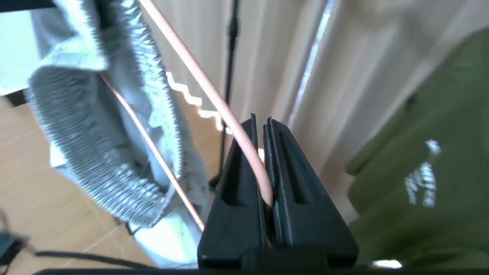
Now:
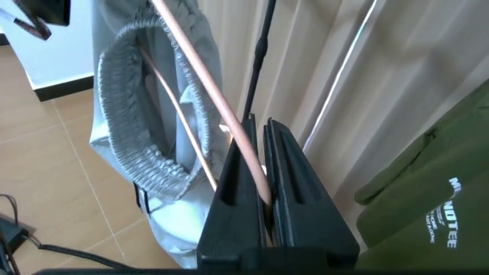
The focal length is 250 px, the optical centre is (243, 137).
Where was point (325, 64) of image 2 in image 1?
[301, 37]
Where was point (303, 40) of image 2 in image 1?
[276, 13]
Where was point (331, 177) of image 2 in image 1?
[318, 150]
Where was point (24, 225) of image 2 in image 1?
[17, 235]
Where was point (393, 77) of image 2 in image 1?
[368, 43]
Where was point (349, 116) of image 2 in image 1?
[330, 87]
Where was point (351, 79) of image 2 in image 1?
[328, 49]
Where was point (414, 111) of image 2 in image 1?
[392, 76]
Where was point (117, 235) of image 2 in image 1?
[114, 232]
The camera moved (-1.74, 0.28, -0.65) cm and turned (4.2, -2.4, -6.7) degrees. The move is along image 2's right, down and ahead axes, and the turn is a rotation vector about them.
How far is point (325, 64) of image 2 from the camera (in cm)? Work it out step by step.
Same point in image 1: (301, 37)
Lens distortion: small
With the camera's turn undone = (301, 37) rotated by (-4.2, 2.4, 6.7) degrees = (321, 65)
Shift in x = 321 - 325 = -4 px, too small to triangulate
Depth by eye ~ 80.8 cm
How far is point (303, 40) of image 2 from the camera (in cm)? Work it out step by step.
Same point in image 1: (276, 13)
Lens distortion: small
With the camera's turn undone = (276, 13) rotated by (-4.2, 2.4, 6.7) degrees = (298, 39)
Shift in x = 298 - 303 = -5 px, too small to triangulate
Depth by eye ~ 80.4 cm
